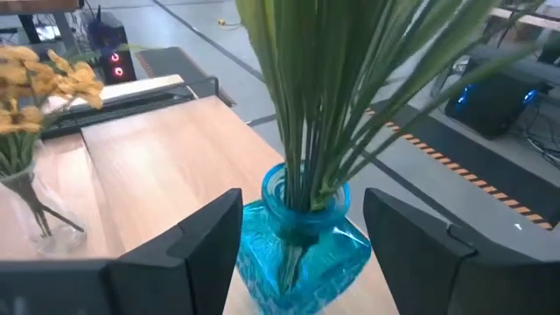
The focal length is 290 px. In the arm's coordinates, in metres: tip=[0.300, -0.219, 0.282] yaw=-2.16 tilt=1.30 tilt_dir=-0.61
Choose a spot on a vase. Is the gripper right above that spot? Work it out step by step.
Vase: pixel (53, 227)
Where the gripper would land: (292, 282)
Gap right in the image ≈ -0.303 m
Gap up in the image ≈ 0.175 m
Image right, in the arm's axes = (cos(yaw), sin(yaw)) = (cos(-2.16), sin(-2.16)) = (-0.556, -0.831)
Image up, in the arm's axes = (-sin(yaw), cos(yaw)) = (0.831, -0.556)
Move = gap right × image right + gap up × image up = -0.303 × (-0.556, -0.831) + 0.175 × (0.831, -0.556) = (0.314, 0.154) m
New position = tip + move = (0.300, -0.219) + (0.314, 0.154) = (0.614, -0.065) m
Distance to move = √(0.314² + 0.154²) = 0.350 m
Lined up (within 0.02 m)? 0.350 ≥ 0.02, so no
